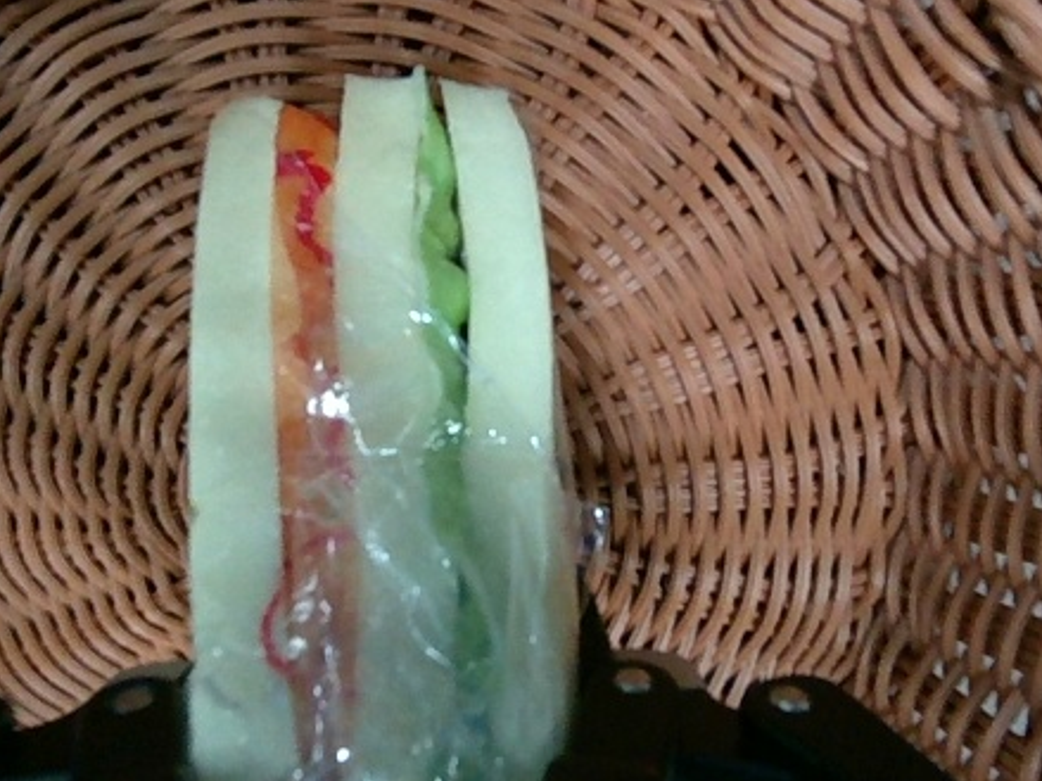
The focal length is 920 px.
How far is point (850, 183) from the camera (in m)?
0.163
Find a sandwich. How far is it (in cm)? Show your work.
Pixel: (378, 478)
Edge pixels: (188, 464), (563, 464)
Span in the image = 563 - 188 = 375 px
Actual span ≈ 5.0 cm
Depth = focal length × actual span / span in the image = 920 × 5.0 / 375 = 12.3 cm
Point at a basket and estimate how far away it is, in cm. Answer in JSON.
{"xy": [912, 314], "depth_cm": 16.7}
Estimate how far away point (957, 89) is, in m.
0.138
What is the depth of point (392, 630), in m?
0.115
